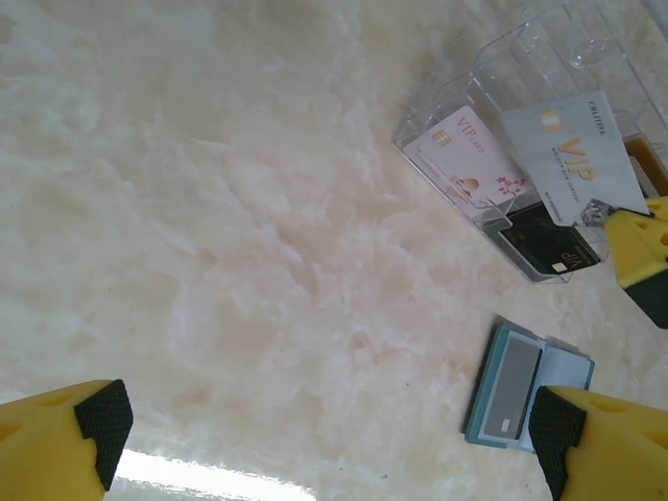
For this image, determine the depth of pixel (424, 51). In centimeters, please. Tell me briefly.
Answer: The camera sees pixel (424, 51) at a depth of 30.5 cm.
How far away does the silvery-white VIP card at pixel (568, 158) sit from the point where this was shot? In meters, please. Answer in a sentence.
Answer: Along the camera's viewing axis, the silvery-white VIP card at pixel (568, 158) is 0.232 m out.
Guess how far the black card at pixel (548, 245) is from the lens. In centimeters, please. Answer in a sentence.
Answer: In camera coordinates, the black card at pixel (548, 245) has a depth of 33.3 cm.
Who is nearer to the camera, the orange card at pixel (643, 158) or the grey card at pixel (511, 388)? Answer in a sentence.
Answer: Comparing the orange card at pixel (643, 158) and the grey card at pixel (511, 388), the smaller distance from the camera belongs to the orange card.
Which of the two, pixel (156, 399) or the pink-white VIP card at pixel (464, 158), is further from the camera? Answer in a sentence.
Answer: In terms of distance to the camera, between pixel (156, 399) and the pink-white VIP card at pixel (464, 158) the larger belongs to the pink-white VIP card at pixel (464, 158).
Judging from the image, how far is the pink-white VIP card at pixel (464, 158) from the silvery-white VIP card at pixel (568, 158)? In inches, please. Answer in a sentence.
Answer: The silvery-white VIP card at pixel (568, 158) lies at a distance from the pink-white VIP card at pixel (464, 158) of about 2.8 in.
